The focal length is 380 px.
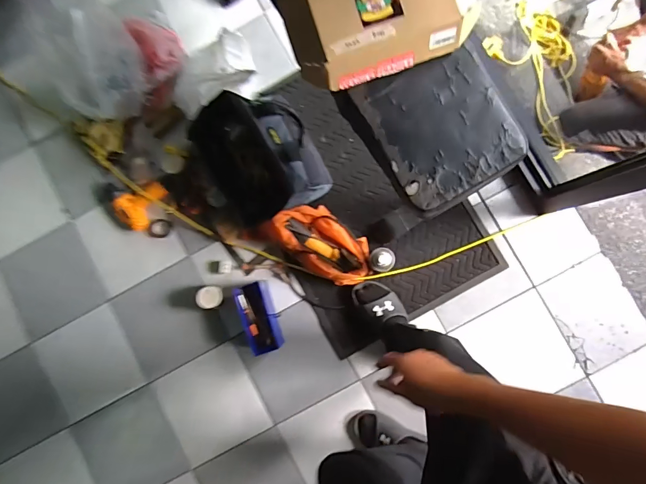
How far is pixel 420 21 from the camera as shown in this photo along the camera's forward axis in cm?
68.9

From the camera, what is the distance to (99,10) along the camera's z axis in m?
1.122

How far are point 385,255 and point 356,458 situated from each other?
492 millimetres

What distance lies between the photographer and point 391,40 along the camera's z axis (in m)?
0.701

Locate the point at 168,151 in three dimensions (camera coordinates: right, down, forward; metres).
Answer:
(-0.506, -0.298, 1.250)

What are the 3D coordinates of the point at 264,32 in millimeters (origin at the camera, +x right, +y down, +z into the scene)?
(-195, -700, 1273)

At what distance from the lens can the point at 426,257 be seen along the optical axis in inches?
46.22

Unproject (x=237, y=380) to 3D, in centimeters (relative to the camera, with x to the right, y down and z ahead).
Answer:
(-26.9, 43.6, 119.8)

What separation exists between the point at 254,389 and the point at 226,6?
1.259 meters

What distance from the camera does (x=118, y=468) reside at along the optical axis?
4.042 feet

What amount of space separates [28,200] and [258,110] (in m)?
0.832

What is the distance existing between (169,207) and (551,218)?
1192 mm

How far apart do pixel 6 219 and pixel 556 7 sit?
2.120 metres

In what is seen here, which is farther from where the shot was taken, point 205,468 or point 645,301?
point 645,301

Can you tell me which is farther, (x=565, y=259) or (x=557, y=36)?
(x=557, y=36)

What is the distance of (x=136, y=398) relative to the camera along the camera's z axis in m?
1.258

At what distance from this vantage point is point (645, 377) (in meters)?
1.123

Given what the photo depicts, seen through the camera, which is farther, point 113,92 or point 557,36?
point 557,36

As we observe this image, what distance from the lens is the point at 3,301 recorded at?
1.308 metres

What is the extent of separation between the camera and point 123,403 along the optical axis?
1253 mm

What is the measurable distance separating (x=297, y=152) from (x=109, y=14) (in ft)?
2.335
